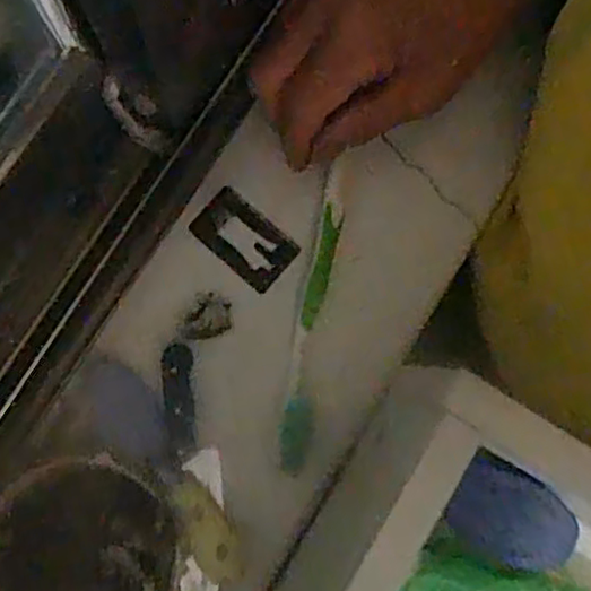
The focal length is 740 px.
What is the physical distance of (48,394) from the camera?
328 millimetres

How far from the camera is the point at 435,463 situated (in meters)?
0.267

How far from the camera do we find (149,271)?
0.346 metres

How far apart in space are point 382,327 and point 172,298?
0.325 feet

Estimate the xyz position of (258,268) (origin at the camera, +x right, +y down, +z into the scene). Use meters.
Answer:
(-0.018, -0.013, 0.356)

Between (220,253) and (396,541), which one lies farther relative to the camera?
(220,253)

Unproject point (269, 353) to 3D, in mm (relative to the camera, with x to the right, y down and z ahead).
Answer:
(-12, 27, 350)

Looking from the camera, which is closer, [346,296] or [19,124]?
[19,124]

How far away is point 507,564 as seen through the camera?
0.311 metres

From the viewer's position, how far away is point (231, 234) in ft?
1.172

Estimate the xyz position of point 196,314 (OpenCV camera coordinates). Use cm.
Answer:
(-4.7, 0.9, 34.8)

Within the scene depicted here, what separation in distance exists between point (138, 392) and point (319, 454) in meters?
0.085

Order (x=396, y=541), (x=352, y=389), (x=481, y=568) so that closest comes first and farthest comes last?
(x=396, y=541), (x=481, y=568), (x=352, y=389)

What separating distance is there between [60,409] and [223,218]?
0.380 feet

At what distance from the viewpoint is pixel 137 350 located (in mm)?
340

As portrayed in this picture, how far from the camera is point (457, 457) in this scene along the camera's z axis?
26.7 centimetres

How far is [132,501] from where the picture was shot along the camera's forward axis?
0.322 meters

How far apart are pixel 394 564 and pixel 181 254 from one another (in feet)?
0.545

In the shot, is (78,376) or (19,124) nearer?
(19,124)

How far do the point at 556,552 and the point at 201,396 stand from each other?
159mm

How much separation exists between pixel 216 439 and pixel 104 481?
52 mm

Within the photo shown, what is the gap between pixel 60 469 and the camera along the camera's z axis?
324 millimetres

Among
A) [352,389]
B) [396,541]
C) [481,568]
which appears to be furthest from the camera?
[352,389]
